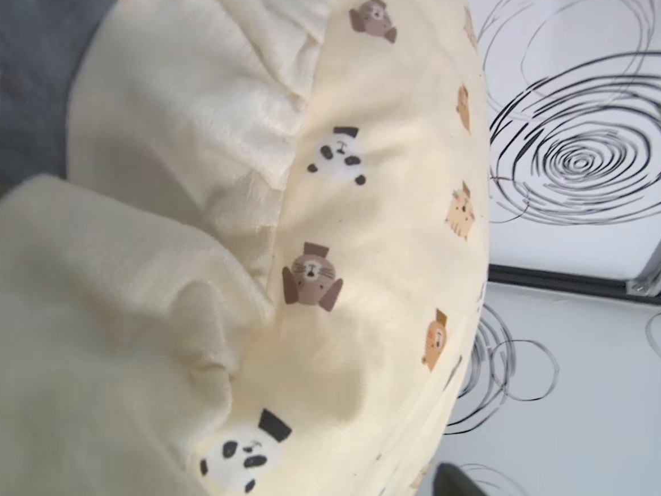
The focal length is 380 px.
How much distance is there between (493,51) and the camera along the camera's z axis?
1.774 ft

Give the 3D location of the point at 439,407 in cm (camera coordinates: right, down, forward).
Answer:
(6.3, 9.0, 23.7)

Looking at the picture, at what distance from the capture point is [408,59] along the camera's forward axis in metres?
0.220

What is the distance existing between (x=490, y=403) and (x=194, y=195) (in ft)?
2.679

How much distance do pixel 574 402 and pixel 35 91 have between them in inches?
36.36

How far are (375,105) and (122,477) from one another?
0.182m

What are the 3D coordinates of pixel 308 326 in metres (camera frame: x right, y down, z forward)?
(-0.010, 0.030, 0.152)

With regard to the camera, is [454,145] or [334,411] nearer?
[334,411]

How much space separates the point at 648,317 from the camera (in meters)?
0.845

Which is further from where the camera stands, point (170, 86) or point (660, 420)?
point (660, 420)

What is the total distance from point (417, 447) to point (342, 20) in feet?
0.741

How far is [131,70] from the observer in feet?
0.434

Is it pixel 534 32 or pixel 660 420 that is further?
pixel 660 420

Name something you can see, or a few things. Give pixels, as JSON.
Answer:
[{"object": "ruffle", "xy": [8, 382]}]

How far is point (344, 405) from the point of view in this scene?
0.146 meters

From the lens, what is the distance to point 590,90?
0.553 m

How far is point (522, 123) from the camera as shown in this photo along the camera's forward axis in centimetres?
61.2

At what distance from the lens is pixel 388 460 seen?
0.191 metres
